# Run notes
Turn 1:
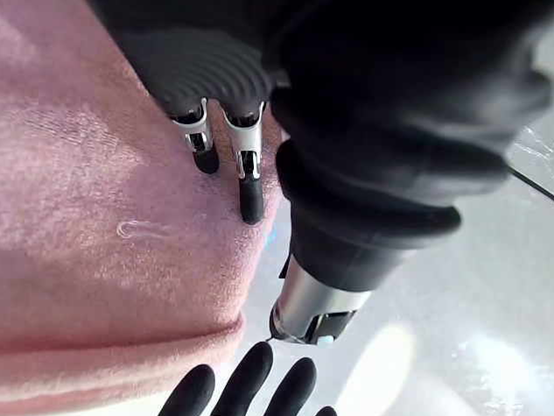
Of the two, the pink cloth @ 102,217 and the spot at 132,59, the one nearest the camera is the spot at 132,59.
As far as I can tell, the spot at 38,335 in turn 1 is 14.3 cm from the camera.
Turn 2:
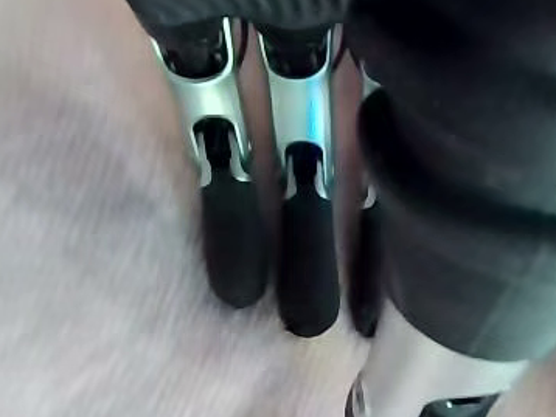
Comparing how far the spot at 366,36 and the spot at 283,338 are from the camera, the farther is the spot at 283,338.
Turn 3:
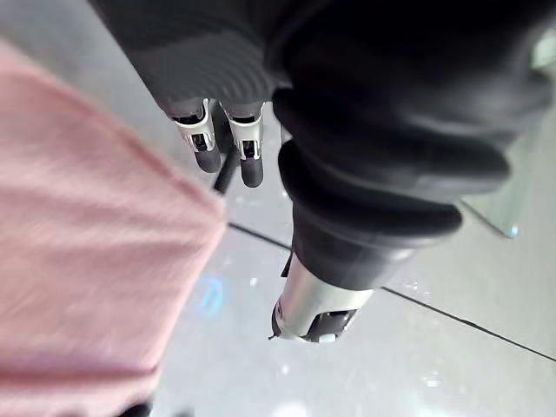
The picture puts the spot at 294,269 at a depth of 9.4 cm.
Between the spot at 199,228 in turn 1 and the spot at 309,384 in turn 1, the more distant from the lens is the spot at 199,228 in turn 1.
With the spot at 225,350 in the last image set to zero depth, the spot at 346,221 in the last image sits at -24.6 cm.
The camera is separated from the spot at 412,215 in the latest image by 6.3 cm.
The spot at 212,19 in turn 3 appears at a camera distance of 6.1 cm.
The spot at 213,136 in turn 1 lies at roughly 16.5 cm from the camera.
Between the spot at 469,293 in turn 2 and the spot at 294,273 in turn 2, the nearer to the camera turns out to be the spot at 469,293 in turn 2.
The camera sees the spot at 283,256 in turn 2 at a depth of 14.4 cm.
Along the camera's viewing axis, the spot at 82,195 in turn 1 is 15.7 cm out.
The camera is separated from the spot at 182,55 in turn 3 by 7.4 cm.
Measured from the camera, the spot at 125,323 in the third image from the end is 15.9 cm away.
